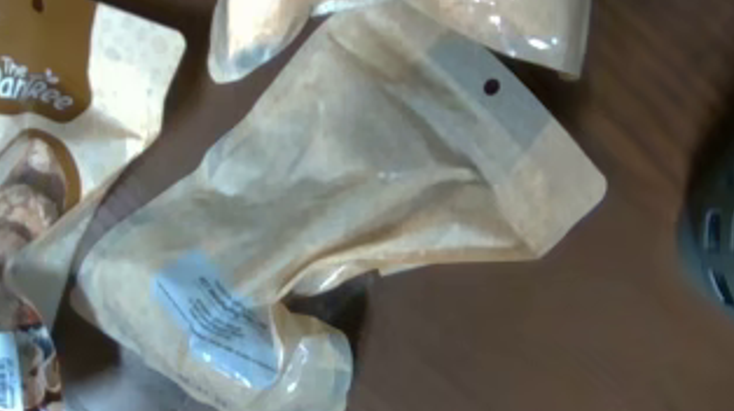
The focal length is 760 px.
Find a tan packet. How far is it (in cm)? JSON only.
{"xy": [396, 164], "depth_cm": 33.3}
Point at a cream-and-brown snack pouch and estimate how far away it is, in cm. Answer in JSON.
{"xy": [15, 110], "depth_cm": 35.6}
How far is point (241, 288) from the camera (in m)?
0.323
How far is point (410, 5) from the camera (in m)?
0.349
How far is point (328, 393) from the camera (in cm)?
33.3
